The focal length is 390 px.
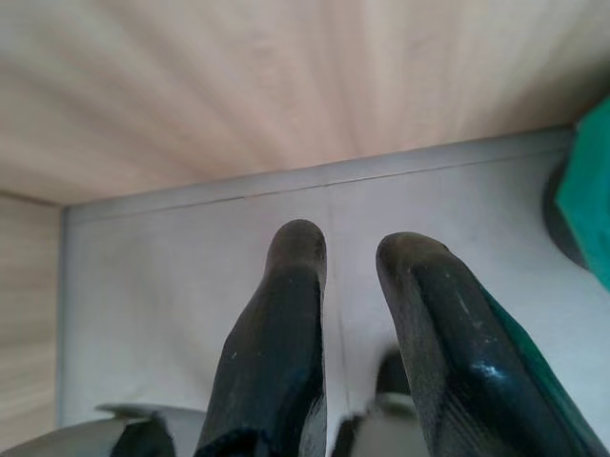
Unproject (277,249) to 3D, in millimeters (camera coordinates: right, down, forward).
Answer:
(-6, 7, 89)

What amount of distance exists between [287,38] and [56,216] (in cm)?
71.5

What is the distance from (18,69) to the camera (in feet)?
1.112

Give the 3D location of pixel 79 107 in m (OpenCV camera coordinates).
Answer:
(-0.242, -0.122, 0.410)

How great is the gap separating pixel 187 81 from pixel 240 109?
0.263 ft

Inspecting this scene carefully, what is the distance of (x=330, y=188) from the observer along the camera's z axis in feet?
2.259

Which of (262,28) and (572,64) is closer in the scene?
(262,28)

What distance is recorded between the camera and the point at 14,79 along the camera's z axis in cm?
35.3

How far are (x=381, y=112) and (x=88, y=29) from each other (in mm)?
327

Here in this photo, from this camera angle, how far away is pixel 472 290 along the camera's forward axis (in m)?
0.066

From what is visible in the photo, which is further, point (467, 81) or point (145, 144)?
point (145, 144)

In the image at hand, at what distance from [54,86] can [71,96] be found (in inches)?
0.84

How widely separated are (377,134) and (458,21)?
0.239m

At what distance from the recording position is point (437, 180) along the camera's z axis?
0.646 metres

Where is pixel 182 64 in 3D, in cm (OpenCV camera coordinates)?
(-11.2, -14.3, 35.0)

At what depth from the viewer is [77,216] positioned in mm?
826

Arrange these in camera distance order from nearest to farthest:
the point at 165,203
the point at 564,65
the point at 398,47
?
1. the point at 398,47
2. the point at 564,65
3. the point at 165,203

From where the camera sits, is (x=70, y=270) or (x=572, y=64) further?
(x=70, y=270)

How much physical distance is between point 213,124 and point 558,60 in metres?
0.391

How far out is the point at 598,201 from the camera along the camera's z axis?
1.250ft

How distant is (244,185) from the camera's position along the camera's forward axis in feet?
2.395

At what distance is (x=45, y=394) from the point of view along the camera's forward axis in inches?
28.70

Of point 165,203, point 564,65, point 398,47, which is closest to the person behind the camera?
point 398,47
